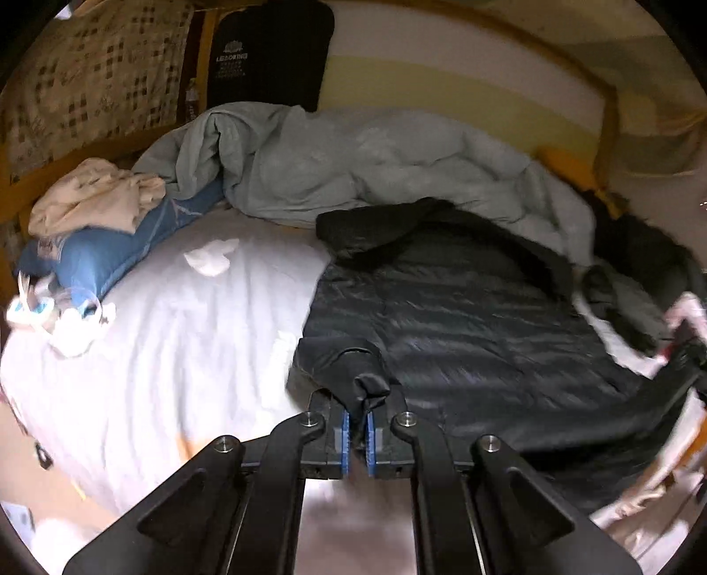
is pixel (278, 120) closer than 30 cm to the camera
No.
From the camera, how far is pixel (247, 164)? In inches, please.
25.7 in.
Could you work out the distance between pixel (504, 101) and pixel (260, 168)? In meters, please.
1.088 m.
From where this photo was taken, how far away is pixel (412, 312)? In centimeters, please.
38.0 cm.
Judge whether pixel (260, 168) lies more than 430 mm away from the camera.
Yes.
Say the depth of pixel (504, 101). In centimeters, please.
84.2 cm.
